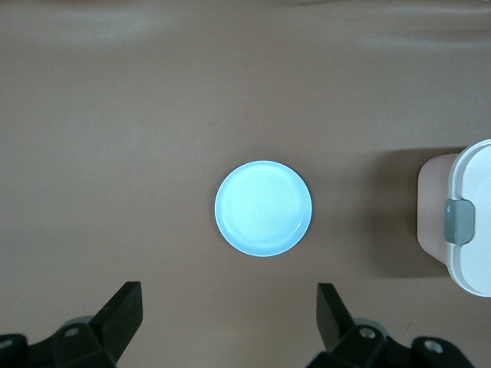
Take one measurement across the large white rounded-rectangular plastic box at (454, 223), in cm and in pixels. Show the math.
Real size ≈ 19.2 cm
Edges: (454, 155), (454, 280)
Size in the image = 280 - 155 = 125 px
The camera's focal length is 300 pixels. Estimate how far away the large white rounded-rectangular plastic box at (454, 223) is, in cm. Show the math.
Distance from the camera = focal length * real size / size in the image = 300 * 19.2 / 125 = 46.1 cm
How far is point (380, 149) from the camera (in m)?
0.575
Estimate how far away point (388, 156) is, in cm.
57.6
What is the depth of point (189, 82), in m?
0.569
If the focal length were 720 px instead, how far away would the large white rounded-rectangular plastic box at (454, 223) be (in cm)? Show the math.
Distance from the camera = focal length * real size / size in the image = 720 * 19.2 / 125 = 110.6 cm
